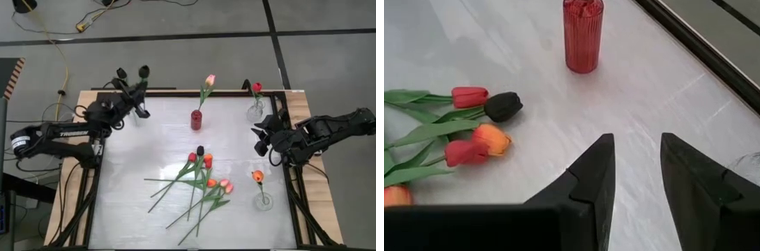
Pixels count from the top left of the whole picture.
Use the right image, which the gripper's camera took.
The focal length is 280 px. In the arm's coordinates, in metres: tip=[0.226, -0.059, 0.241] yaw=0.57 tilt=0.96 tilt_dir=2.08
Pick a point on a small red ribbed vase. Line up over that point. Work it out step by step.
Small red ribbed vase: pixel (582, 27)
Going straight down, the gripper lands at: (602, 237)
Error right in the picture ≈ -0.035 m
Error up in the picture ≈ 0.228 m
Picture right, in the arm's axes = (cos(yaw), sin(yaw)) = (cos(0.57), sin(0.57)) = (0.842, 0.540)
Picture up, in the arm's axes = (-sin(yaw), cos(yaw)) = (-0.540, 0.842)
Move = error right × picture right + error up × picture up = -0.035 × (0.842, 0.540) + 0.228 × (-0.540, 0.842) = (-0.153, 0.173) m
Target = tip + move = (0.226, -0.059) + (-0.153, 0.173) = (0.073, 0.114) m
Length of the move = √((-0.153)² + 0.173²) = 0.231 m
Lined up to begin with (within 0.02 m)? 0.231 ≥ 0.02, so no
